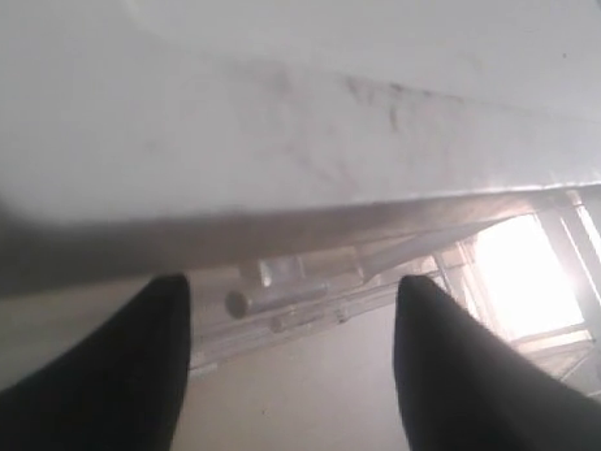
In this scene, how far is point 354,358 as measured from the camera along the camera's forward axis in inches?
17.65

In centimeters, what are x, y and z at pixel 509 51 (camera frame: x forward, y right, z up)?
(17.0, 5.6, 4.7)

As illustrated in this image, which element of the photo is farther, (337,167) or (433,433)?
(433,433)

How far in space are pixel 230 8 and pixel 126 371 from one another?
1.87 inches

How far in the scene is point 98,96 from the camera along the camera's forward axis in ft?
0.179

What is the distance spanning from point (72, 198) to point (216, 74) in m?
0.025

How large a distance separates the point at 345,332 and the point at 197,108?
399mm

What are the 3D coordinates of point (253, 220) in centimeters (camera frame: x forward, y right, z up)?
(6.6, -0.5, 0.1)

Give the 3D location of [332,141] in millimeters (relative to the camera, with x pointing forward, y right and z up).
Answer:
(81, 4, 11)

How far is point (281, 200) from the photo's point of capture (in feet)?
0.224

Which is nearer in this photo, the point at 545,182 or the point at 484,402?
the point at 484,402

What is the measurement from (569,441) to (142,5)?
62 millimetres

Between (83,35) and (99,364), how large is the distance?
43mm

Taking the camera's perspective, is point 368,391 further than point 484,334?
Yes

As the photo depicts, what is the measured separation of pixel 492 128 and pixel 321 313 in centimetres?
32.3

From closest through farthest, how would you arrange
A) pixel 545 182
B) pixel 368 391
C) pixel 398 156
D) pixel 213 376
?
1. pixel 398 156
2. pixel 545 182
3. pixel 213 376
4. pixel 368 391

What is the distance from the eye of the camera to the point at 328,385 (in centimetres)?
41.9

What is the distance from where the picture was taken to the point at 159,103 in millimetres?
60

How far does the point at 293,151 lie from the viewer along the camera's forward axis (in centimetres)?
7.3

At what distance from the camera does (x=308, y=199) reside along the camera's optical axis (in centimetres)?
7.2

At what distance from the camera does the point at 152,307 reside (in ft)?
0.327

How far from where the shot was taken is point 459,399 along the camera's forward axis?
89mm

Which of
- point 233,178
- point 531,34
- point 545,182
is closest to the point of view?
point 233,178
